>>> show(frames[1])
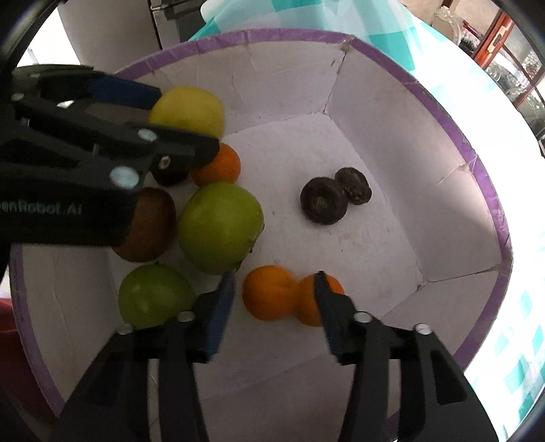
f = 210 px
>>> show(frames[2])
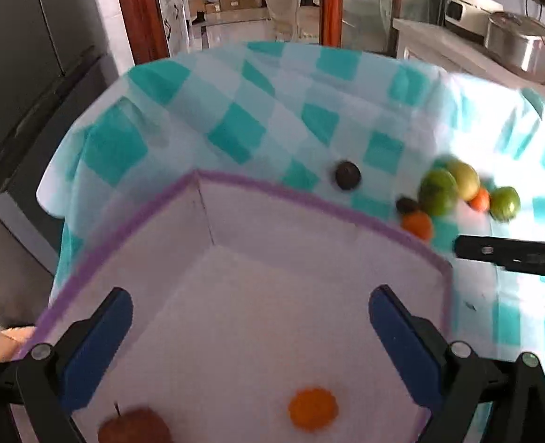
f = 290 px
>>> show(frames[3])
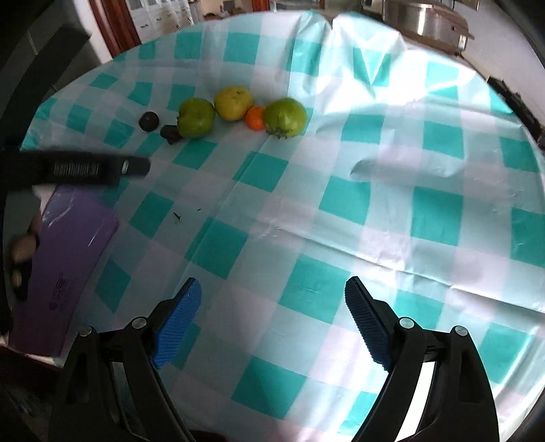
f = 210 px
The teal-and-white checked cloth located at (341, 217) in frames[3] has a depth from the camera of 228 mm.
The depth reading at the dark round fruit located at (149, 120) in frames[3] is 317 mm.
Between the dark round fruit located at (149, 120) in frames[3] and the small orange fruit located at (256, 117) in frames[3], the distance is 222 mm.
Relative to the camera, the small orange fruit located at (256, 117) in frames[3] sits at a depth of 281 mm.
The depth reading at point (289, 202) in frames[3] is 240 mm.
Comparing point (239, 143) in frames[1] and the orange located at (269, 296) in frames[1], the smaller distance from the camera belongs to the orange located at (269, 296) in frames[1].
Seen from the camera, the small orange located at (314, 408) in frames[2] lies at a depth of 203 mm.
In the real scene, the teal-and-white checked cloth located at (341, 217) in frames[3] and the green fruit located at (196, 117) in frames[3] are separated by 242 mm, point to point.
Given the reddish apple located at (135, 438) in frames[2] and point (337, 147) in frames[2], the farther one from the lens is point (337, 147) in frames[2].
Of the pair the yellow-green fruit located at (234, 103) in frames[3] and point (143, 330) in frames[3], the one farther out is the yellow-green fruit located at (234, 103) in frames[3].
